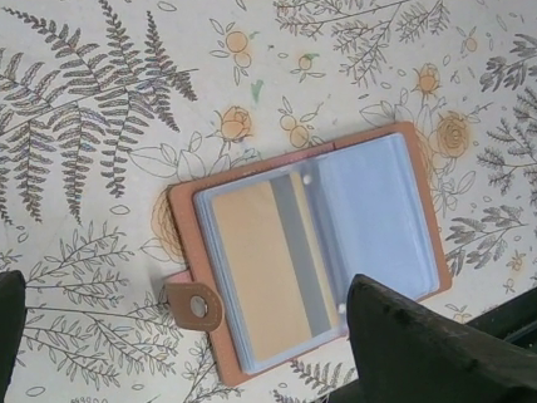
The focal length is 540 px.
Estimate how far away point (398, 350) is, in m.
0.112
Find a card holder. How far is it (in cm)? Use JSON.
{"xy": [295, 221], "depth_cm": 28.0}
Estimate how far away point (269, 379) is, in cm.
28.1
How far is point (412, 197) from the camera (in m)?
0.308
